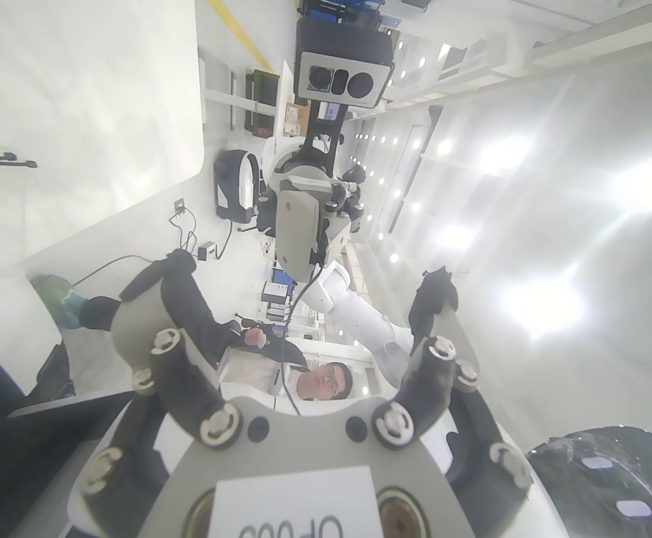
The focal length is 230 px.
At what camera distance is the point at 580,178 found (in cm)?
342.5

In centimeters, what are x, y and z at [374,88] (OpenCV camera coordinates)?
(4.4, -13.1, 16.6)

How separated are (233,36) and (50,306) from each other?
2445 millimetres

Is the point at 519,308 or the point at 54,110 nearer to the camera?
the point at 54,110

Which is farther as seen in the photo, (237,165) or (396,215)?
(396,215)

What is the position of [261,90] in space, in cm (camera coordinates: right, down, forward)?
(-55.4, -188.2, 241.7)

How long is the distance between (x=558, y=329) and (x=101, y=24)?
5.155 meters

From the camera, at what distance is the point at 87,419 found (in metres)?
0.443

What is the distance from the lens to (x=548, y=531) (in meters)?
0.260

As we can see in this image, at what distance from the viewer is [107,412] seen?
436 mm

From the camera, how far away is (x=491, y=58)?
415.9 centimetres

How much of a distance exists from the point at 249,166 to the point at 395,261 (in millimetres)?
4802

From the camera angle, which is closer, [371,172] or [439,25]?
[439,25]

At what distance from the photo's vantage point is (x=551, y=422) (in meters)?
3.268

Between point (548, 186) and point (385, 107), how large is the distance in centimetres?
435.2

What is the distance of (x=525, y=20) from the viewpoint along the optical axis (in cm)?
379.8

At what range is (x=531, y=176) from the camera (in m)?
3.898

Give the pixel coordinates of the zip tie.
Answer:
(281, 372)
